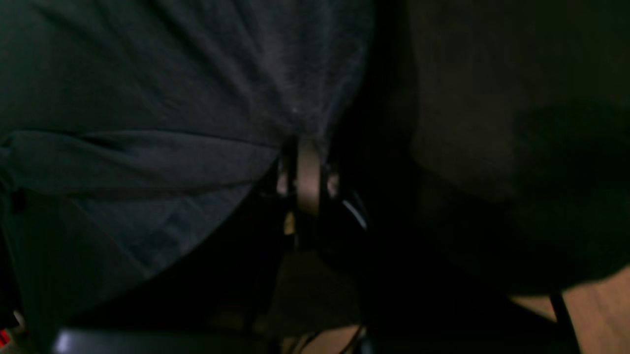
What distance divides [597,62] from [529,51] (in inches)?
0.80

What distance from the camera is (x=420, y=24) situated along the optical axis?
0.101 metres

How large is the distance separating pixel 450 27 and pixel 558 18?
1.31 inches

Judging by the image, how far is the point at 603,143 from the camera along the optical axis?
89mm

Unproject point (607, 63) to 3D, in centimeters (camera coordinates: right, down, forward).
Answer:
(9.6, -3.7, 8.7)

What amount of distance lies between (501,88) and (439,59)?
2.4 centimetres

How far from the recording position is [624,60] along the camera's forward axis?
3.33 inches

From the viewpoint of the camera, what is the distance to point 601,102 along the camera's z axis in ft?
0.290

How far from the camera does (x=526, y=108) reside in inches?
3.71

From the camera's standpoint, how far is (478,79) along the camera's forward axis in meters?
0.098

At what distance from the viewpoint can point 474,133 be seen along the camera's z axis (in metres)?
0.103

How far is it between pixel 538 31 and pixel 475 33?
0.020m

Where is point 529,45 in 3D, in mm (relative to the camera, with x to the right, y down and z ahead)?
(75, -46, 93)

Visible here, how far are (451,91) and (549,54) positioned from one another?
3.2cm

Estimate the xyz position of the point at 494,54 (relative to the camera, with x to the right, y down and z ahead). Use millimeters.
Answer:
(63, -43, 94)

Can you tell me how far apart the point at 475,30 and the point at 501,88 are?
0.023 m

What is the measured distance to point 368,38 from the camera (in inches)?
4.30

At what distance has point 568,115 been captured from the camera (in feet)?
0.297
